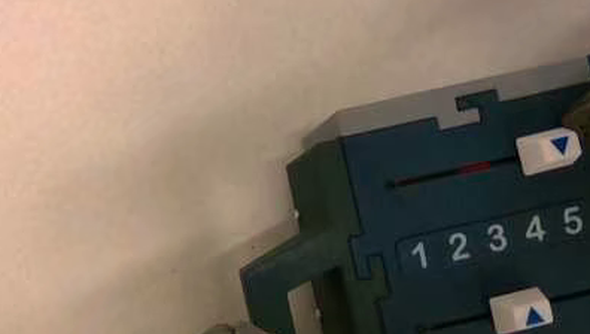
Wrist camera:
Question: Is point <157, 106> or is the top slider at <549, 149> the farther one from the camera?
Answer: Point <157, 106>.

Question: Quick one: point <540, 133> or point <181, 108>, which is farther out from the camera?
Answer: Point <181, 108>.

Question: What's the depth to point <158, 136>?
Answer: About 324 millimeters.

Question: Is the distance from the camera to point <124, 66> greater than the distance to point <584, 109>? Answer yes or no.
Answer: Yes.

